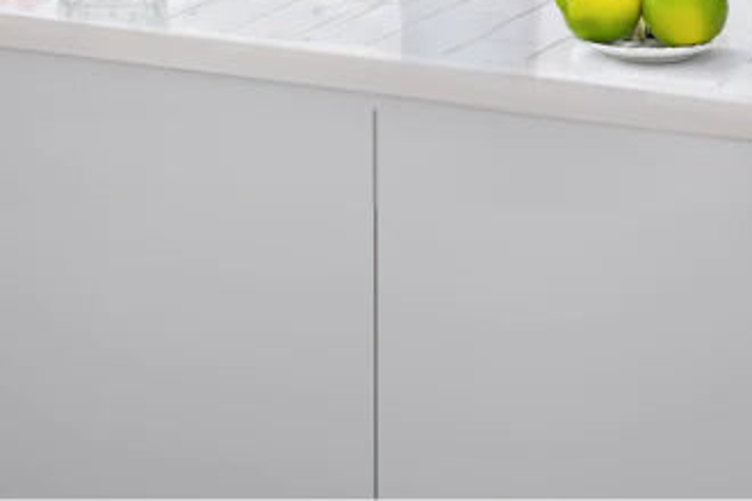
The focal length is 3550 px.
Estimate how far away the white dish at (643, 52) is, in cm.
211.1
